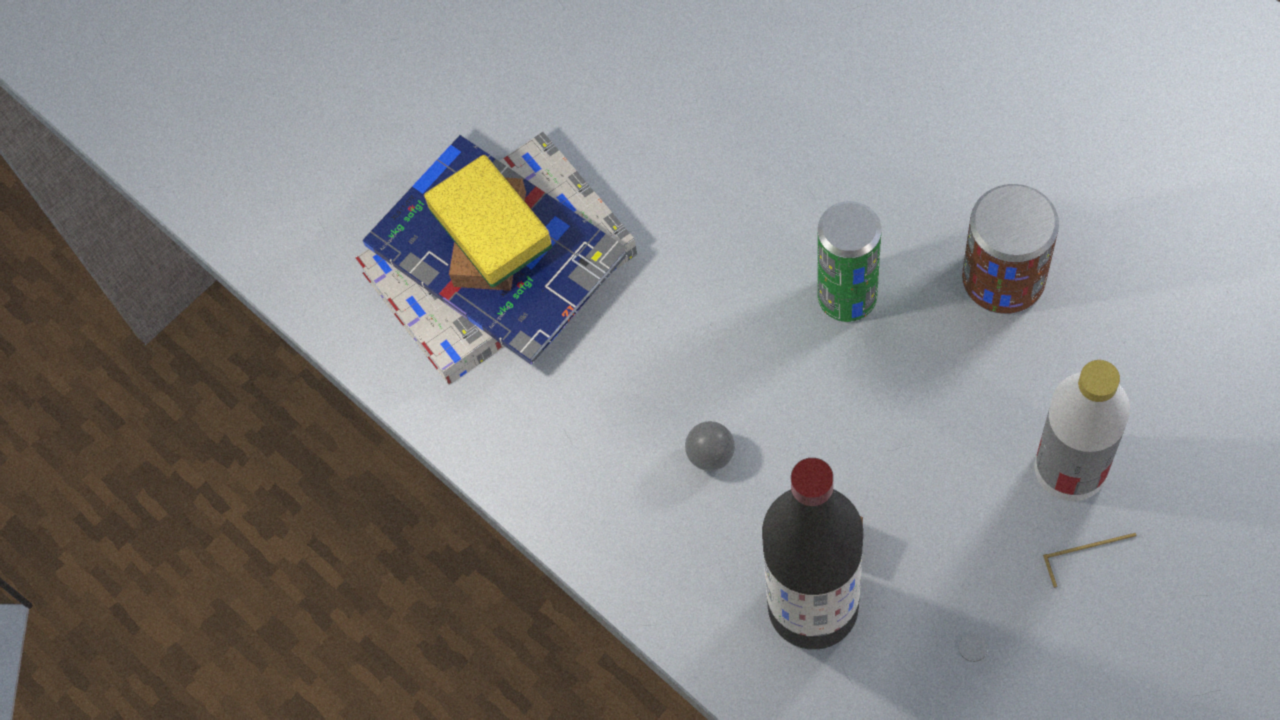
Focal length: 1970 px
Query: Where along the depth axis is the bottle @ (1082, 432), counting from the camera? No need to be exact. Spell it out.
Result: one hundred fifty-four centimetres
Query: Please tell me the depth of the book @ (532, 287) as seen from the camera. No need to be exact. Spell it out.
Result: one hundred seventy-four centimetres
Query: Work out how far the can @ (1009, 248) is from the camera's viewpoint. No need to be exact. Spell it out.
Result: one hundred sixty-five centimetres
Query: Which is further off, the point at (427, 706) or the hex key @ (1077, 549)?
Result: the point at (427, 706)
Query: Estimate the real-world distance between the can @ (1009, 248) and the book @ (532, 287). No need to be exact. Spell it out.
Result: forty-two centimetres
Query: Please estimate how far the bottle @ (1082, 432) lies from the point at (849, 277). No need to be exact. Spell it out.
Result: twenty-five centimetres
Query: Depth to the point at (1205, 67), please. No need to be exact. Spell it out.
Result: one hundred eighty-three centimetres
Query: Is the point at (274, 477) more remote from the camera than the point at (444, 275)?
Result: yep
